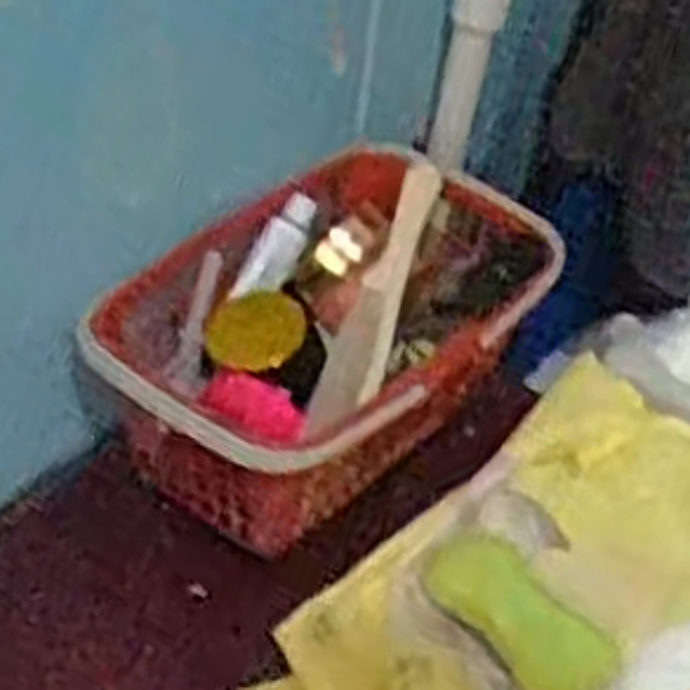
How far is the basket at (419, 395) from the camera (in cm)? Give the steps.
Opposite edges: (135, 472), (505, 196)
True size ≈ 20.6 cm
Size in pixels = sqrt((505 - 135)^2 + (472 - 196)^2) = 462 px
Focal length ≈ 1510 px
Depth = focal length * true size / size in pixels = 1510 * 20.6 / 462 = 67.3 cm
